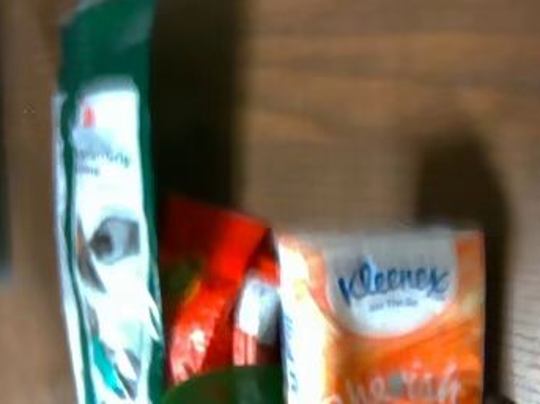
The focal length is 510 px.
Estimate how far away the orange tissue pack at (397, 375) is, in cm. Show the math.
Physical size ≈ 5.3 cm
Endpoints: (285, 380), (481, 372)
Size in the image = √((481 - 285)² + (380 - 372)²) = 196 px
Depth = focal length · physical size / size in the image = 510 · 5.3 / 196 = 13.8 cm
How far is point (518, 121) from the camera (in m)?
0.137
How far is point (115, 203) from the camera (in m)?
0.213
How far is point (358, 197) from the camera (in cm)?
18.0
